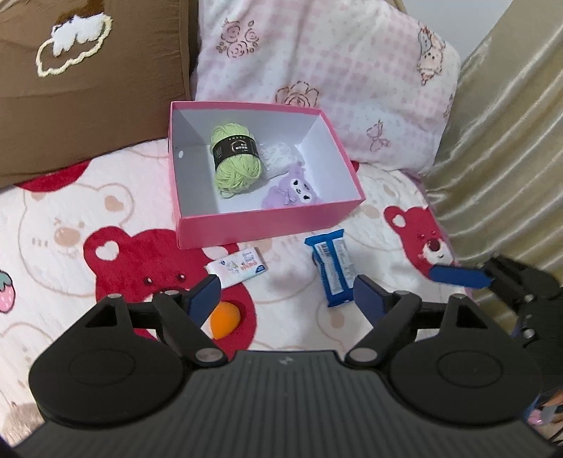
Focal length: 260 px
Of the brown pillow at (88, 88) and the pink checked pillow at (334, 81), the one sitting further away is the pink checked pillow.
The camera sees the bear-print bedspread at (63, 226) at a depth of 30.9 centimetres.
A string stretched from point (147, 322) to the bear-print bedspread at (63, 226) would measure 37.3 centimetres.
